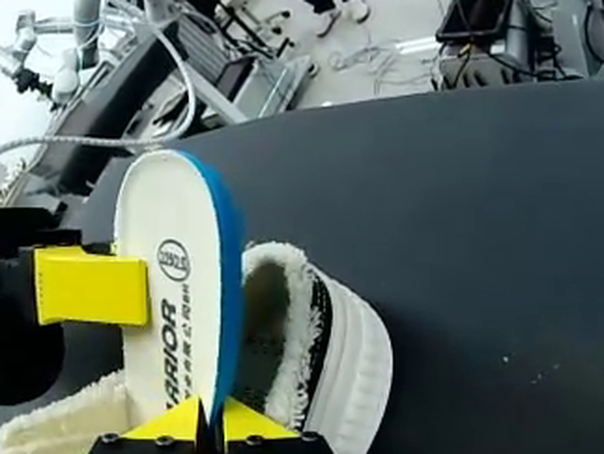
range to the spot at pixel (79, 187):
1111 mm
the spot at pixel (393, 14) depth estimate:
1886 mm
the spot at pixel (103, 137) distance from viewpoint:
1065 mm
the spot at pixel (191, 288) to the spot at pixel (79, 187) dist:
1219 mm
